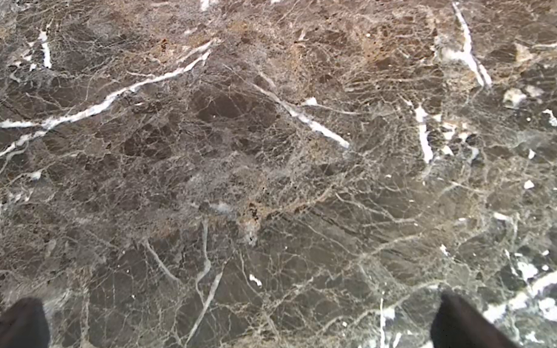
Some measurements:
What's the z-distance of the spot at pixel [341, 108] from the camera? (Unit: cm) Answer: 31.3 centimetres
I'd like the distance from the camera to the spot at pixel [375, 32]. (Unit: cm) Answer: 32.5 centimetres
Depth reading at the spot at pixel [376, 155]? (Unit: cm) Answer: 30.3 centimetres
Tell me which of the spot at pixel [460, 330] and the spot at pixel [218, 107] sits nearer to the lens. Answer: the spot at pixel [460, 330]
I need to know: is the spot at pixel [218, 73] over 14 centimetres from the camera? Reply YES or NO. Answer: YES
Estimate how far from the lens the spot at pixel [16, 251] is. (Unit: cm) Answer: 29.7 centimetres
